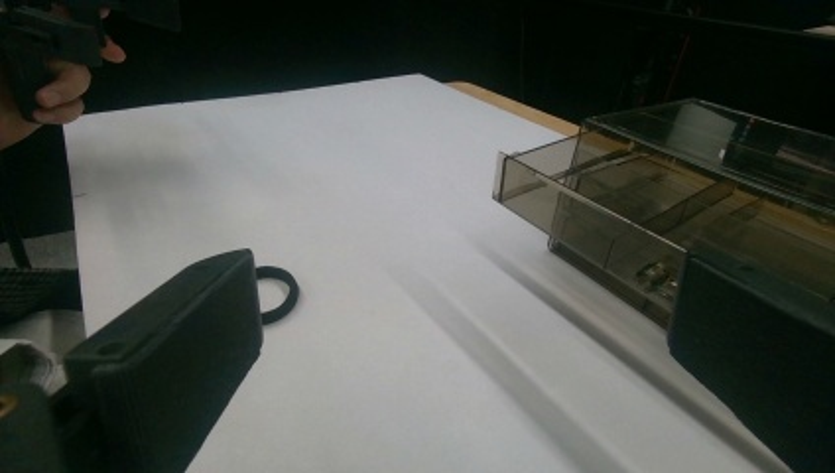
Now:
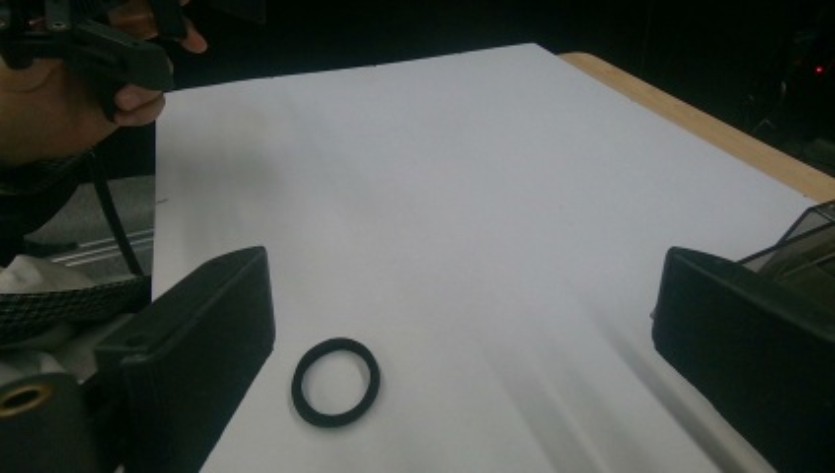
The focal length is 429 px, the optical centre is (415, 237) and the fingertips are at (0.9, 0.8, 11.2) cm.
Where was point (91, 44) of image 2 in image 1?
[26, 24]
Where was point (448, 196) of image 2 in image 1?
[351, 177]
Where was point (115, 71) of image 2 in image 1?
[47, 46]
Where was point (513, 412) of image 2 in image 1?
[409, 301]
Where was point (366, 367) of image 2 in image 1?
[286, 286]
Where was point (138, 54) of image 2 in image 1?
[72, 32]
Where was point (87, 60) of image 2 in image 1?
[21, 37]
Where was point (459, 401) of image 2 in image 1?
[366, 298]
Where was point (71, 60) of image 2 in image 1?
[2, 42]
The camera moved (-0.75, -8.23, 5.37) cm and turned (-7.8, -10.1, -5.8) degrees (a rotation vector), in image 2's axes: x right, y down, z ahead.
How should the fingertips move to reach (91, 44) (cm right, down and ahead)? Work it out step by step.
Match in image 1: (26, 24)
Lens distortion: small
Corrected for the turn = (26, 24) rotated by (7.8, 10.1, 5.8) degrees = (146, -54)
Shift in y = -54 - 44 = -98 px
Pixels from centre = -54 - 237 = -291 px
Depth = (focal length * move down - pixels from centre * move ahead) / shift = (429 * (-8.23) - (-291) * 5.37) / (-98) = (-3530.67 - (-1562.67)) / (-98) = -1968 / (-98) = 20.1 cm
Right of the camera ~ -15.4 cm
Down from the camera ~ -9.2 cm
From the fingertips = (right, down, depth) - fingertips = (-15.4, -9.2, 20.1) - (0.9, 0.8, 11.2) = (-16.3, -10.0, 8.9) cm
Between the fingers? no
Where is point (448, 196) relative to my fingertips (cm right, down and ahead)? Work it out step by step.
Match in image 1: (351, 177)
Lens distortion: small
Corrected for the turn = (351, 177) rotated by (7.8, 10.1, 5.8) degrees = (436, 114)
Shift in y = 114 - 196 = -82 px
Pixels from centre = 114 - 237 = -123 px
Depth = (focal length * move down - pixels from centre * move ahead) / shift = (429 * (-8.23) - (-123) * 5.37) / (-82) = (-3530.67 - (-660.51)) / (-82) = -2870.16 / (-82) = 35.0 cm
Right of the camera = (x - centre x) * depth / focal length = (448 - 415) * 35.0 / 429 = 2.7 cm
Down from the camera = (y - centre y) * depth / focal length = (196 - 237) * 35.0 / 429 = -3.3 cm
From the fingertips = (right, down, depth) - fingertips = (2.7, -3.3, 35.0) - (0.9, 0.8, 11.2) = (1.8, -4.1, 23.8) cm
Between the fingers? no
